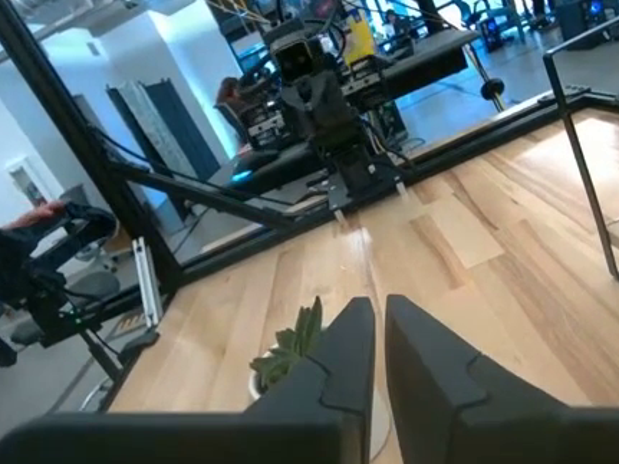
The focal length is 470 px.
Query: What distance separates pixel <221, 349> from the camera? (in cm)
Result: approximately 53.9 centimeters
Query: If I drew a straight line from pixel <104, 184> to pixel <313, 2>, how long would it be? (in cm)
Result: approximately 62.8 centimeters
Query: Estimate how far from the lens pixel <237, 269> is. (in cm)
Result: approximately 76.8 centimeters
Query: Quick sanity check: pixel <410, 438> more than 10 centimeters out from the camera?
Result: no
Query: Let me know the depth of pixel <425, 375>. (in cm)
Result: approximately 7.0 centimeters
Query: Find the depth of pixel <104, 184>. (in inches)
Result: approximately 29.5 inches
